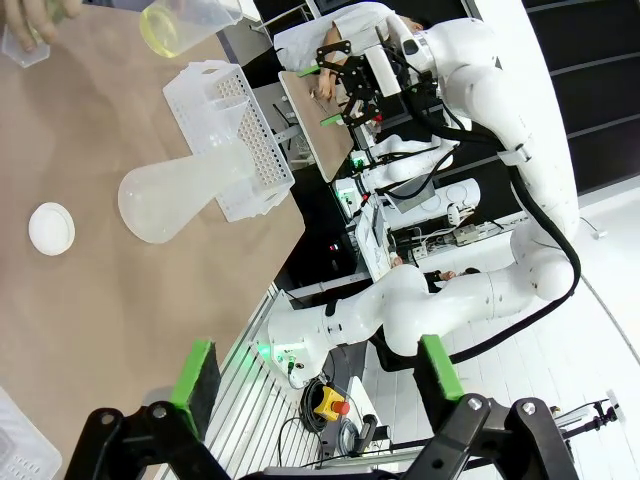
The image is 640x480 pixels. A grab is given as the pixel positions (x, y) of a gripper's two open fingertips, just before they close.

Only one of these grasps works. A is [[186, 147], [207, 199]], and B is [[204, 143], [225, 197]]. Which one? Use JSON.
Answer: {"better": "B", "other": "misses"}

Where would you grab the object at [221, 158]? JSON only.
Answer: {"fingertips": [[213, 139], [233, 199]]}

